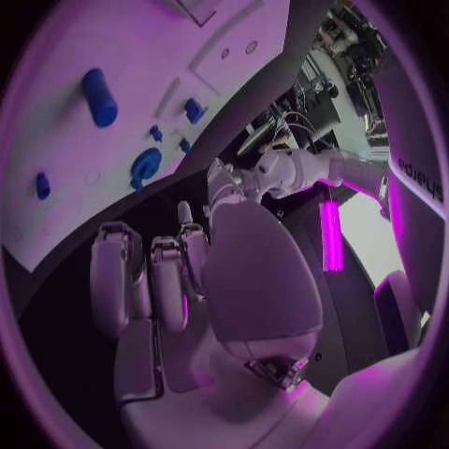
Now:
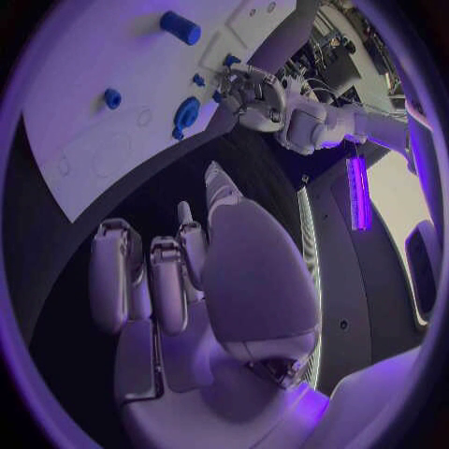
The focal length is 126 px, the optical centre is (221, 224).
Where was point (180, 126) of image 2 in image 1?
[137, 178]
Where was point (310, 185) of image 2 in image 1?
[285, 220]
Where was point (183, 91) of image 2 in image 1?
[139, 145]
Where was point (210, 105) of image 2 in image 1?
[175, 153]
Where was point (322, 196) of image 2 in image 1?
[295, 233]
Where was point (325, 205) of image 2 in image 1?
[298, 241]
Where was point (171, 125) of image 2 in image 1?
[128, 176]
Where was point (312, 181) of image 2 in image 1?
[287, 218]
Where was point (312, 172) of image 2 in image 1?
[287, 209]
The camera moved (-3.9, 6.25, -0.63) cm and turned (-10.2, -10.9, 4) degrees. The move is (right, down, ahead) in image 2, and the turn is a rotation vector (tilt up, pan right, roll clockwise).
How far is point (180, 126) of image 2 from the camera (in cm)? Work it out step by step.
Same point in image 1: (137, 178)
Lens distortion: too large to triangulate
Depth ≈ 21.4 cm
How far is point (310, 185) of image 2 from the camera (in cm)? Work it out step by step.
Same point in image 1: (285, 220)
Lens distortion: too large to triangulate
Depth ≈ 217.9 cm
